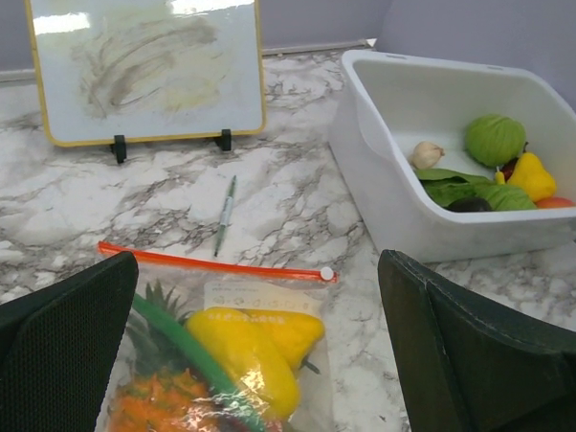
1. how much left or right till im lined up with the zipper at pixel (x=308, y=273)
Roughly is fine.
5 centimeters right, roughly.
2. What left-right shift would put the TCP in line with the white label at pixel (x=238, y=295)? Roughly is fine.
That's 3 centimeters left.
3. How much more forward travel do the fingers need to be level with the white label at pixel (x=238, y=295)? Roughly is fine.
The white label at pixel (x=238, y=295) is 11 centimeters ahead.
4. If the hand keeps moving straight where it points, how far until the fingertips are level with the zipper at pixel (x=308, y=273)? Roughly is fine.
17 centimeters.
